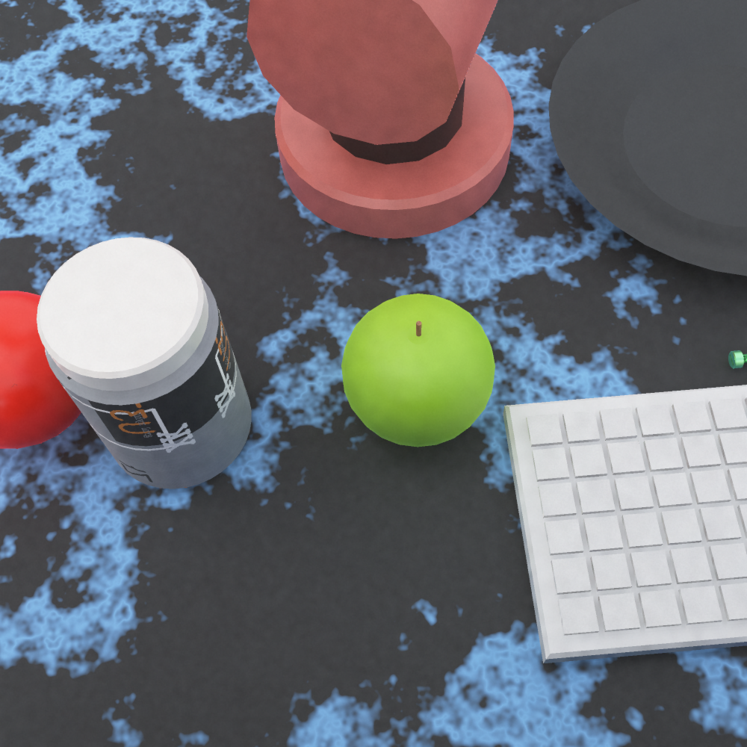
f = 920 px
I'd like the distance from the camera to the surface at (187, 211). Reply in plain English.
=> The camera is 568 mm from the surface at (187, 211).
Checking: how far is the jar at (146, 360) from my camera right now? Reply in plain English.
=> It's 376 mm away.
Using depth, how far is the surface at (86, 430) from the jar at (146, 360)? Reply in plain English.
=> About 143 mm apart.
